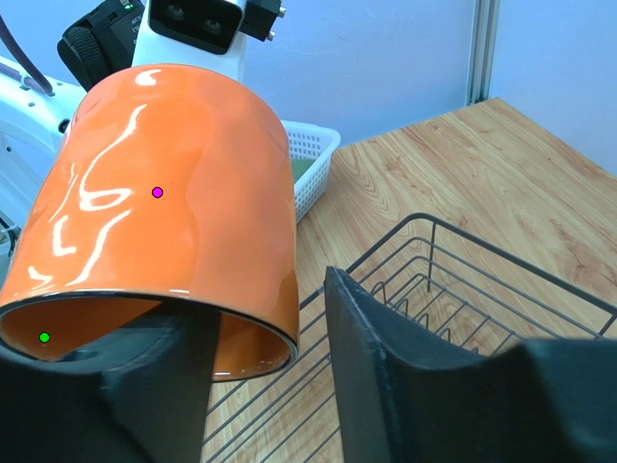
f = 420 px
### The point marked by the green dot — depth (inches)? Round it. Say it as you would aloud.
five inches

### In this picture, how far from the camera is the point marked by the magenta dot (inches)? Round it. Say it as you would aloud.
four inches

